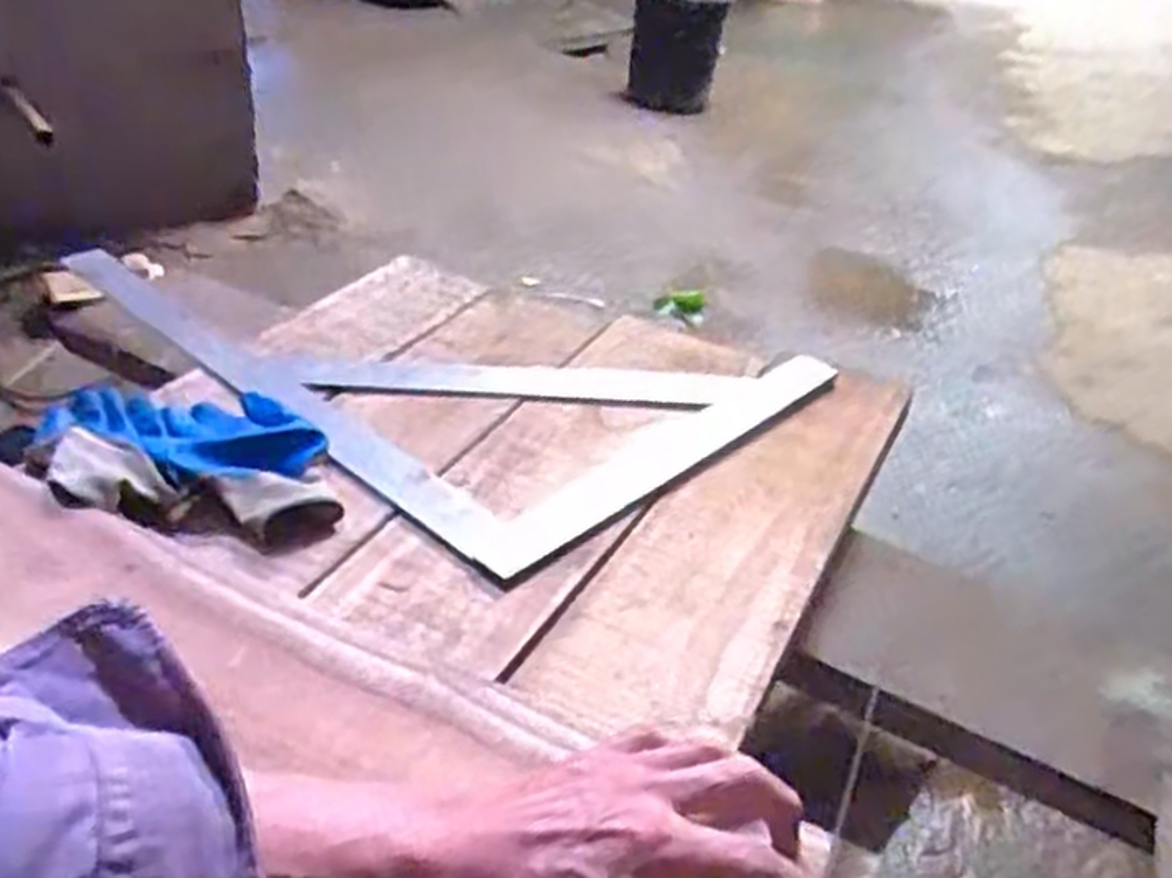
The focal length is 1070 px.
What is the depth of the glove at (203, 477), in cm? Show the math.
Edges: (25, 450), (344, 509)
Actual span: about 22.1 cm
Span in the image = sqrt((344 - 25)^2 + (509 - 450)^2) = 324 px
Distance from the camera = focal length * actual span / span in the image = 1070 * 22.1 / 324 = 73.0 cm
